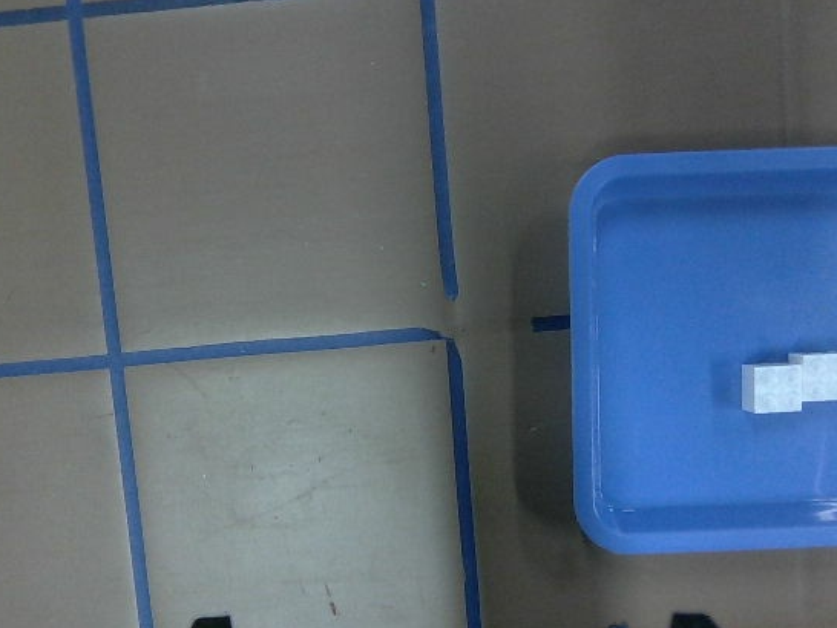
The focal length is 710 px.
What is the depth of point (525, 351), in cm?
50.2
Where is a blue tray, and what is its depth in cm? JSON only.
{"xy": [718, 264], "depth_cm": 49.4}
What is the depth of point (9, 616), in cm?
52.3
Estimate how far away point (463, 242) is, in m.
0.496
